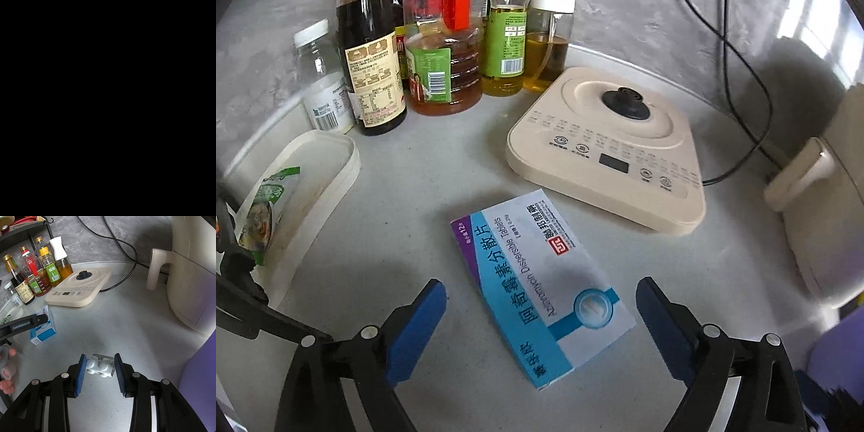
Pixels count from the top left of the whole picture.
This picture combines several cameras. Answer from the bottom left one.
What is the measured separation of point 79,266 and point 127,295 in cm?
27.4

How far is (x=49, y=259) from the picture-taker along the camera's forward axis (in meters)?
0.291

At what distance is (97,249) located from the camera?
31.6cm

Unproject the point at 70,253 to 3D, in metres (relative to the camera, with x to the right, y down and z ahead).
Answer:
(-0.157, -0.317, 0.351)

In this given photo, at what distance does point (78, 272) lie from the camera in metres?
0.361

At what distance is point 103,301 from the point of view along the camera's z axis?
0.848 ft

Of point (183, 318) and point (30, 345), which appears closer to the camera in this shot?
point (183, 318)

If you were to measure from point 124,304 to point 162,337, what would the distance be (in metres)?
0.120

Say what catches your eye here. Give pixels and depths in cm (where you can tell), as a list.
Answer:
- white pill blister pack (99,367): 11.2 cm
- cream air fryer (196,279)

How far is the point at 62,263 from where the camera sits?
33.2 cm

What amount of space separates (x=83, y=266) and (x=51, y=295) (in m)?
0.206

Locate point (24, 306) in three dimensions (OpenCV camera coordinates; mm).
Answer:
(-356, -82, 329)

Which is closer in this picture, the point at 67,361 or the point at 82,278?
the point at 67,361

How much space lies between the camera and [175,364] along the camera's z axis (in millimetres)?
137

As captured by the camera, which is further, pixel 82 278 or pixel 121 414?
pixel 82 278

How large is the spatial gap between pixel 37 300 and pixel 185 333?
496mm

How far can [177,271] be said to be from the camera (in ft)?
0.496

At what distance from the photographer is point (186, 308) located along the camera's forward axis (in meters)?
0.156
